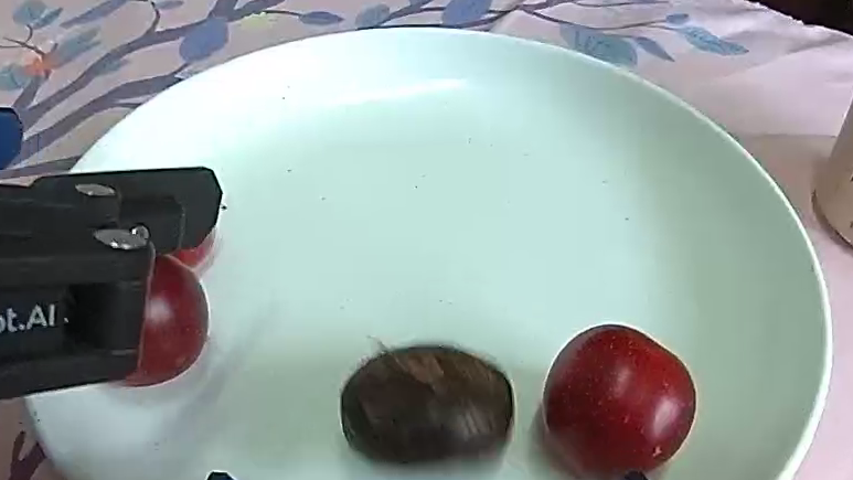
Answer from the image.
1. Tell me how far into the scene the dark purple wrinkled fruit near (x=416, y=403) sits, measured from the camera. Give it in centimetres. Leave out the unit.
16
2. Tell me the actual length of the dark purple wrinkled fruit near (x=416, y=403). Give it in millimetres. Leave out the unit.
43
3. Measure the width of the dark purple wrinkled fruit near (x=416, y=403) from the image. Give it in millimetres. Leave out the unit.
29
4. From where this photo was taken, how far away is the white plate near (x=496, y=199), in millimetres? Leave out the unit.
252
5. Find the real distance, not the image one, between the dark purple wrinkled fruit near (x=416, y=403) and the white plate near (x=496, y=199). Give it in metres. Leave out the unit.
0.11
